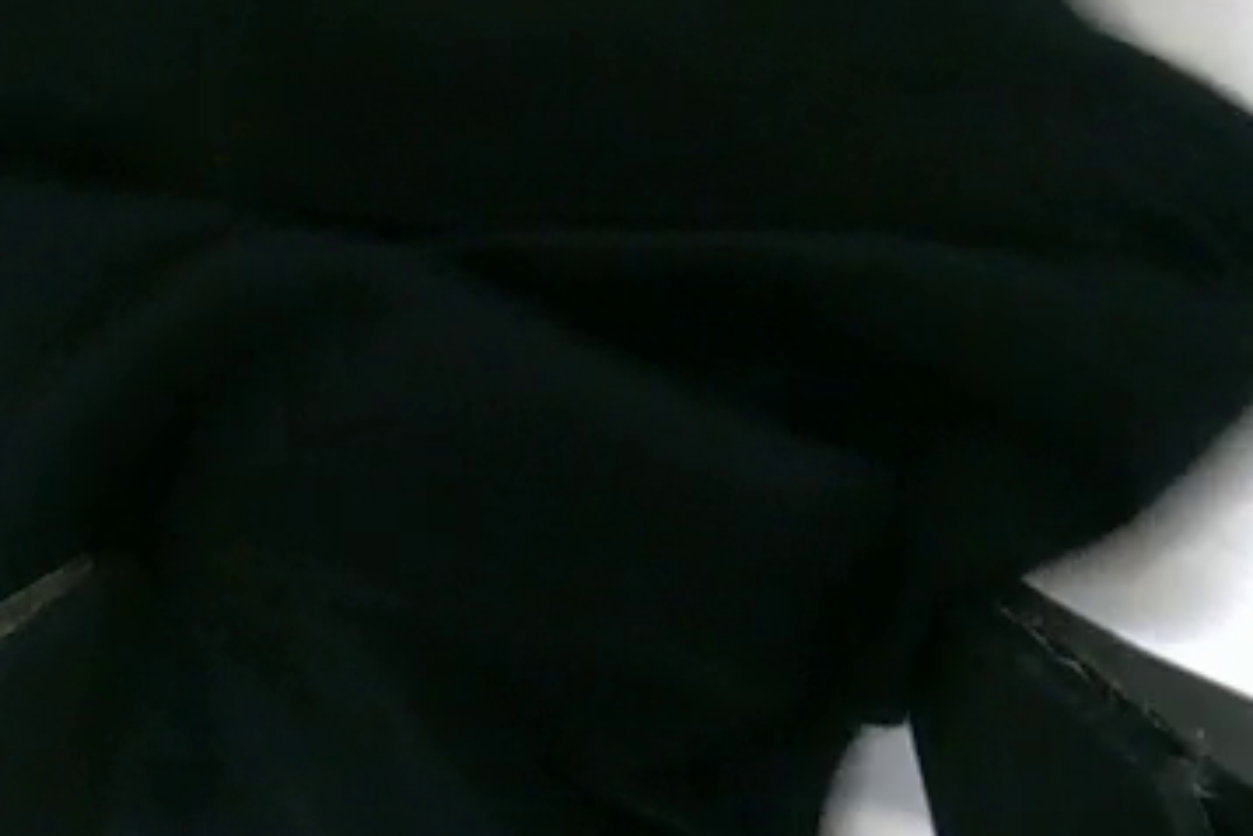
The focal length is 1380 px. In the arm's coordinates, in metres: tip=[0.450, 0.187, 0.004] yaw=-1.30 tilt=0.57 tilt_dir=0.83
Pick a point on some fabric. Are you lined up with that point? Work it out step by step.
Fabric: at (554, 362)
Going straight down, the gripper lands at: (524, 547)
Error right in the picture ≈ 0.001 m
Error up in the picture ≈ 0.019 m
Picture right, in the arm's axes = (cos(yaw), sin(yaw)) = (cos(-1.30), sin(-1.30)) = (0.267, -0.964)
Picture up, in the arm's axes = (-sin(yaw), cos(yaw)) = (0.964, 0.267)
Move = error right × picture right + error up × picture up = 0.001 × (0.267, -0.964) + 0.019 × (0.964, 0.267) = (0.019, 0.004) m
Target = tip + move = (0.450, 0.187) + (0.019, 0.004) = (0.469, 0.191) m
Length of the move = √(0.019² + 0.004²) = 0.019 m
Lined up (within 0.02 m)? 0.019 < 0.02, so yes
